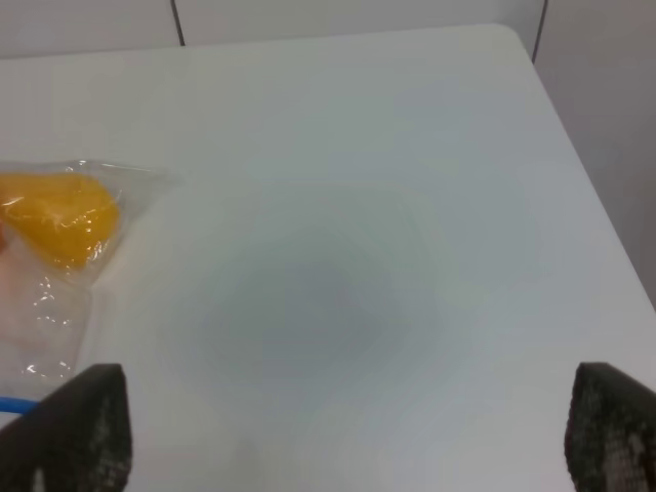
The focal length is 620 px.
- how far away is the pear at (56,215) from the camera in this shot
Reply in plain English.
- Roughly 47.6 cm from the viewpoint.
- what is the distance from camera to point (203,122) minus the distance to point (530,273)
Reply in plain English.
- by 12.4 cm
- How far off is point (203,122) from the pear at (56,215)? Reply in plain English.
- Just about 17.5 cm.
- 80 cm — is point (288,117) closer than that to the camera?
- yes
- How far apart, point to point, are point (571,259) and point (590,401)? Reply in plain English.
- roughly 39.6 cm
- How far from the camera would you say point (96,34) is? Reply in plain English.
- Depth: 69.7 cm.
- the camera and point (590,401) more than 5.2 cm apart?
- yes
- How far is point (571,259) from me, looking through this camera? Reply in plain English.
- Its depth is about 48.1 cm.
